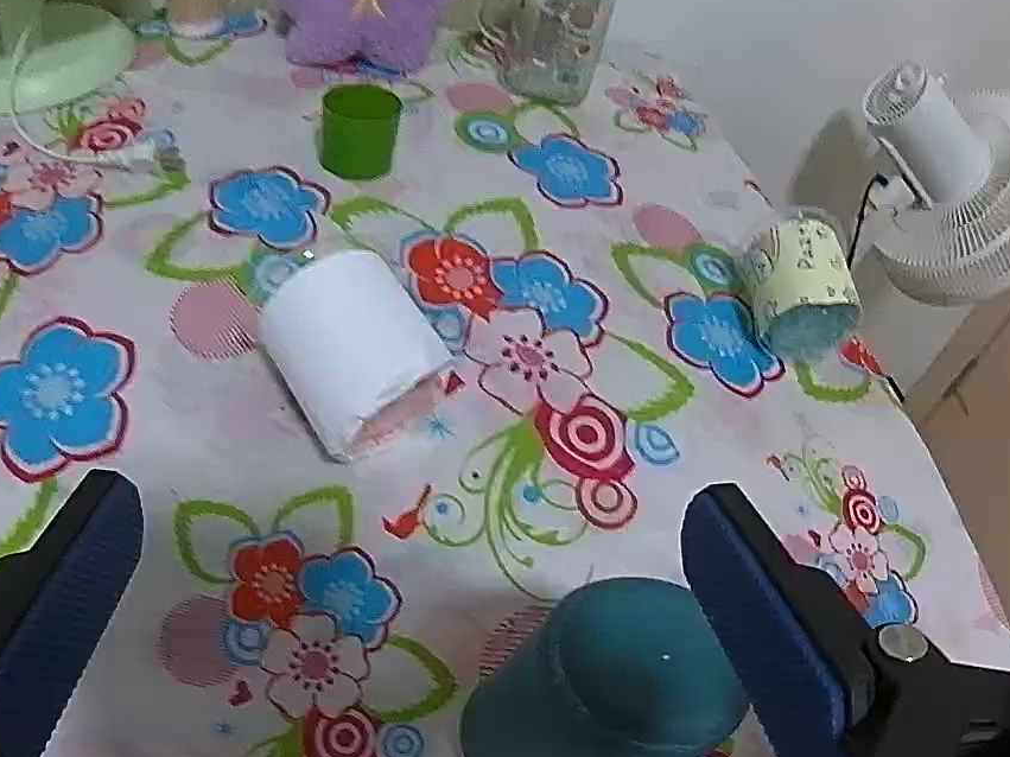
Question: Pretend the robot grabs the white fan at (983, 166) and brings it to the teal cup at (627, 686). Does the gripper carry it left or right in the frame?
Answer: left

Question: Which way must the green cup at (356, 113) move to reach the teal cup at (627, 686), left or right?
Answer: right

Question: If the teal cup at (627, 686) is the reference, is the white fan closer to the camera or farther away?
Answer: farther

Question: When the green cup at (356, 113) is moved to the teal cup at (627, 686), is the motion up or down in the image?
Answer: down

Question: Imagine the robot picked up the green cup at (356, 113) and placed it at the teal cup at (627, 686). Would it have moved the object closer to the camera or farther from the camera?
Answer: closer

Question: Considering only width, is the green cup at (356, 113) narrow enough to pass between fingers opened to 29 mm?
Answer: no

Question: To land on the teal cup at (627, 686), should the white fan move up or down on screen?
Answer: down

